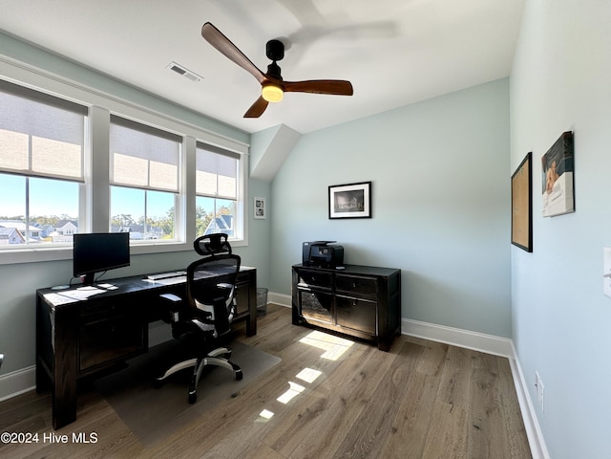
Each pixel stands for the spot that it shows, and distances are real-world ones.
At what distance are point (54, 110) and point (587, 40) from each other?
3542 millimetres

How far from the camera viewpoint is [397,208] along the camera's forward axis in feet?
10.1

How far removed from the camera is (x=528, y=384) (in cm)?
171

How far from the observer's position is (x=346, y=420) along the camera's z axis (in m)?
1.71

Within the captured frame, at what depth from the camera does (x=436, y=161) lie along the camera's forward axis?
2832mm

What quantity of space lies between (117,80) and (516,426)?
4489mm

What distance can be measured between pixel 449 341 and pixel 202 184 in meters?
3.67

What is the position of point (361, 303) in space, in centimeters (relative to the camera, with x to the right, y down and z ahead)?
(64, 84, 279)

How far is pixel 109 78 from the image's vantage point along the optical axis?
249 centimetres

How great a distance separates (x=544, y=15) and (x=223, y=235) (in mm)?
2458

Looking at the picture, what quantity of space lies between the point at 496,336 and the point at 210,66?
3904 millimetres

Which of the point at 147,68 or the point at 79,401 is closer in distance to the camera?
the point at 79,401

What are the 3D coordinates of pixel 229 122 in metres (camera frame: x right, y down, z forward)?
(-1.12, -1.56, 3.60)

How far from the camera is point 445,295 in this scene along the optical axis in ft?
9.12

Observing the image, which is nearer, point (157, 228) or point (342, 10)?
point (342, 10)

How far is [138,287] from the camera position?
217 centimetres

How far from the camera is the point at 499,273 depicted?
8.20ft

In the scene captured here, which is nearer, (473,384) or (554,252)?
(554,252)

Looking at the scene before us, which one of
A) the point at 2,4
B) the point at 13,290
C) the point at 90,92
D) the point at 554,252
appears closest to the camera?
the point at 554,252

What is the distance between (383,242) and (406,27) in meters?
2.18

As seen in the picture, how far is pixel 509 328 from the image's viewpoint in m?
2.46

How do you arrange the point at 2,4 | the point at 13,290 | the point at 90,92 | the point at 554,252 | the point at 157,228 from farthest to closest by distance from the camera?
1. the point at 157,228
2. the point at 90,92
3. the point at 13,290
4. the point at 2,4
5. the point at 554,252

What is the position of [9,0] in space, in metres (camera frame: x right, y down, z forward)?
(-1.99, -1.53, 1.64)
